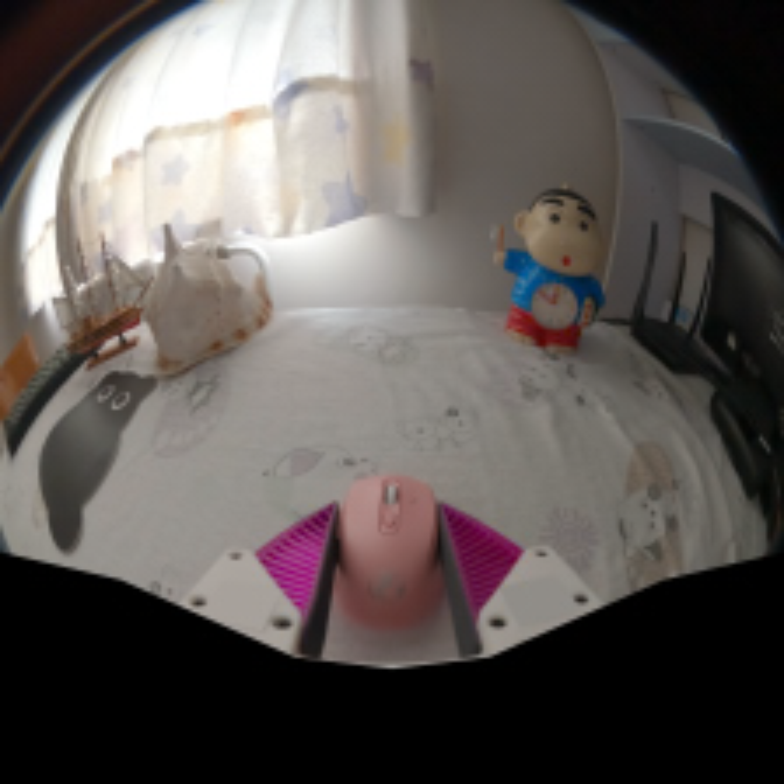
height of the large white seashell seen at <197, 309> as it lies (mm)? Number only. 140
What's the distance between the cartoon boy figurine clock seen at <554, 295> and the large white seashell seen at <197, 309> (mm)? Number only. 450
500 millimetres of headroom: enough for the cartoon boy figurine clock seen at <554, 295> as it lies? yes
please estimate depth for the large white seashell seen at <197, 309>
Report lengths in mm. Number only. 314
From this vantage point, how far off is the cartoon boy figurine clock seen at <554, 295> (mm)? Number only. 338
